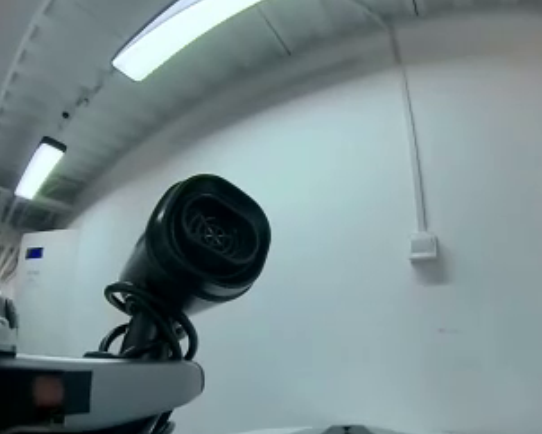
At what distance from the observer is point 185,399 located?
0.135 meters

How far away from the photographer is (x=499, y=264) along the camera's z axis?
61.0 centimetres

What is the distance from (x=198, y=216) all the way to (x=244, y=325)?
1.038 m

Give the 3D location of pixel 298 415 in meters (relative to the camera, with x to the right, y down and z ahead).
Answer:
(0.067, 0.698, 0.801)

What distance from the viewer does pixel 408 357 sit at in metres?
0.667

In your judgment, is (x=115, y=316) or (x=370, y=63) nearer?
(x=370, y=63)

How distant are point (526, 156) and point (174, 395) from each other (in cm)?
109.1

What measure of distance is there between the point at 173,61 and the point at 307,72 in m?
0.881

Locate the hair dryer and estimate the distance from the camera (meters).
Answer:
[192, 251], 0.138 meters

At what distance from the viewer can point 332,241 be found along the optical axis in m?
0.979

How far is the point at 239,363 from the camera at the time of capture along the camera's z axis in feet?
3.384

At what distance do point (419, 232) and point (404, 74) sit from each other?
777mm

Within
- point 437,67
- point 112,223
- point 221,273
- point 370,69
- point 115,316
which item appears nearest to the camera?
point 221,273

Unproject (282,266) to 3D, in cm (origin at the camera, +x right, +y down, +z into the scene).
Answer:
(4.3, 19.3, 107.1)

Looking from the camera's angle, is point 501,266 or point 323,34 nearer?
point 501,266

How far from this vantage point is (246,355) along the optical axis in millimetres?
1024

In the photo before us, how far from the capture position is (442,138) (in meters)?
0.874

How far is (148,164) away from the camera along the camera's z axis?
85.90 inches
